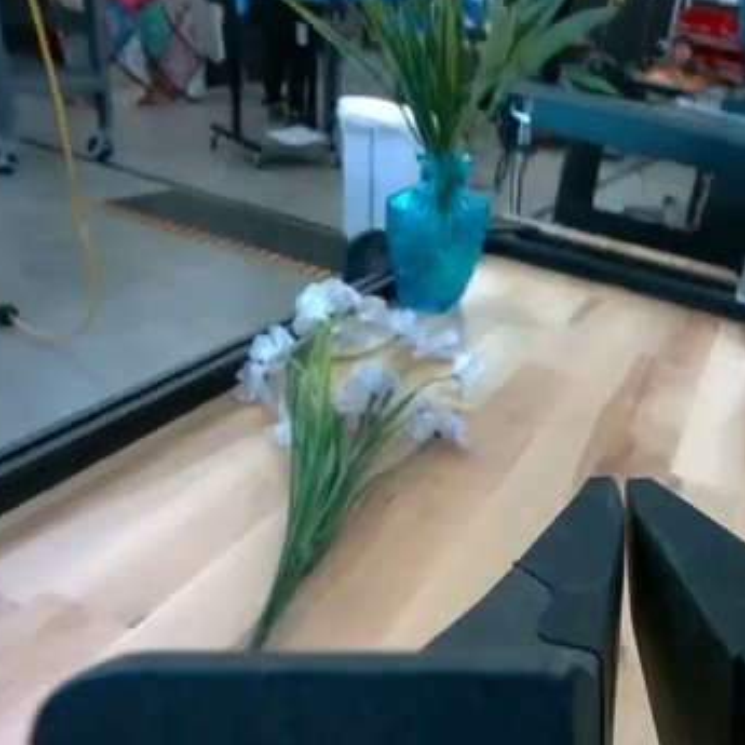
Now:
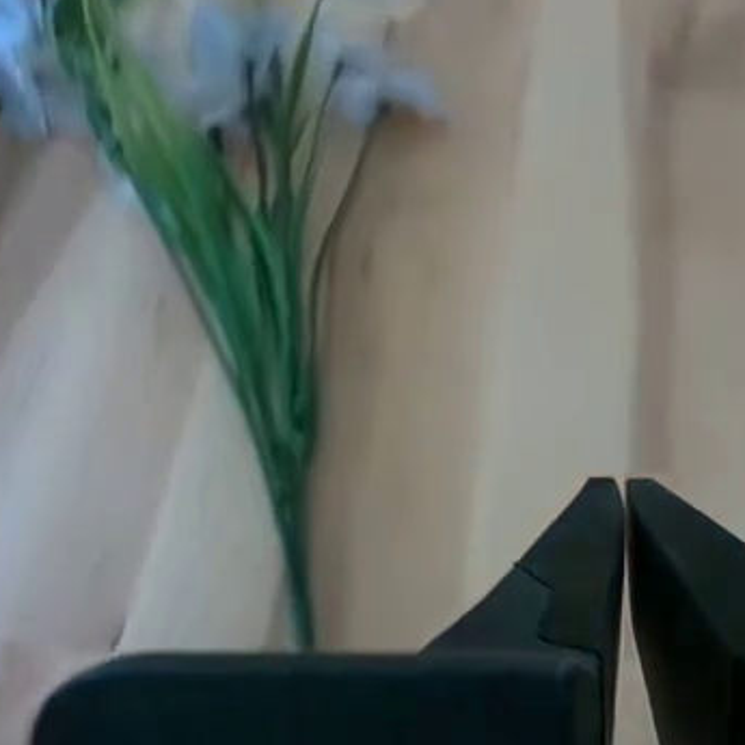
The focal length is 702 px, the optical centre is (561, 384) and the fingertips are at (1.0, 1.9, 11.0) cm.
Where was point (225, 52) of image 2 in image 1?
[363, 388]
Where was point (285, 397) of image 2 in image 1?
[313, 529]
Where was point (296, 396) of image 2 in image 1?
[320, 530]
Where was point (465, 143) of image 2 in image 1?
[476, 465]
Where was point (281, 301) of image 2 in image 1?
[335, 490]
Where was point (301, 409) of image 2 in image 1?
[320, 538]
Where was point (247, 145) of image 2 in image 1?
[354, 427]
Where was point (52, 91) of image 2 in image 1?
[269, 383]
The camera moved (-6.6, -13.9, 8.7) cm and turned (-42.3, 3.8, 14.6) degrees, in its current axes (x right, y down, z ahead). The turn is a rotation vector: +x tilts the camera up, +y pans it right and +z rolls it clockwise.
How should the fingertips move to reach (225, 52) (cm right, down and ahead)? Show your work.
Same point in image 1: (363, 388)
Lens distortion: small
With the camera's turn undone = (363, 388) rotated by (42.3, -3.8, -14.6) degrees = (168, -159)
Disparity in y = -159 − 52 = -211 px
Pixels from centre = -159 − 384 = -543 px
Depth = (focal length × move down − pixels from centre × move ahead) ÷ disparity = (702 × (-13.9) − (-543) × 8.7) ÷ (-211) = (-9757.8 − (-4724.1)) ÷ (-211) = -5033.7 ÷ (-211) = 23.9 cm
Right of the camera ≈ -11.6 cm
Down from the camera ≈ -11.4 cm
Offset = (right, down, depth) − fingertips = (-11.6, -11.4, 23.9) − (1.0, 1.9, 11.0) = (-12.6, -13.3, 12.9) cm
Between the fingers? no
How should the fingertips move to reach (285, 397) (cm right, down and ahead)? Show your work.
Same point in image 1: (313, 529)
Lens distortion: small
With the camera's turn undone = (313, 529) rotated by (42.3, -3.8, -14.6) degrees = (207, 51)
Disparity in y = 51 − 397 = -346 px
Pixels from centre = 51 − 384 = -333 px
Depth = (focal length × move down − pixels from centre × move ahead) ÷ disparity = (702 × (-13.9) − (-333) × 8.7) ÷ (-346) = (-9757.8 − (-2897.1)) ÷ (-346) = -6860.7 ÷ (-346) = 19.8 cm
Right of the camera = (x − centre x) × depth ÷ focal length = (285 − 561) × 19.8 ÷ 702 = -7.8 cm
Down from the camera = (y − centre y) × depth ÷ focal length = (397 − 384) × 19.8 ÷ 702 = 0.4 cm
Offset = (right, down, depth) − fingertips = (-7.8, 0.4, 19.8) − (1.0, 1.9, 11.0) = (-8.8, -1.5, 8.8) cm
Between the fingers? no
